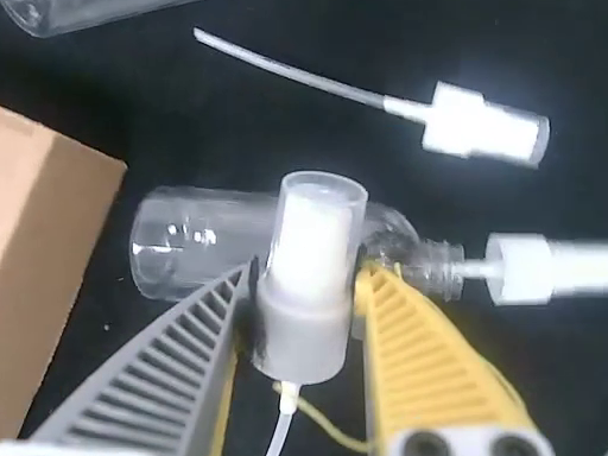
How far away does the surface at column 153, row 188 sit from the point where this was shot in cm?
24.4
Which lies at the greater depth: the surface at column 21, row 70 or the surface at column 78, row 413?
surface at column 21, row 70
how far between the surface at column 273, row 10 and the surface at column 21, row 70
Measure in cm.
13.4
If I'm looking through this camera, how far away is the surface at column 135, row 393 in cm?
9.1
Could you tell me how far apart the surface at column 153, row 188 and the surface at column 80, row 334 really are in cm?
7.1
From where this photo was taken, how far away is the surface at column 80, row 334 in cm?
24.0
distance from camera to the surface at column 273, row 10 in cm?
24.6
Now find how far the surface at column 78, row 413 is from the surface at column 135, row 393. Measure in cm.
1.0
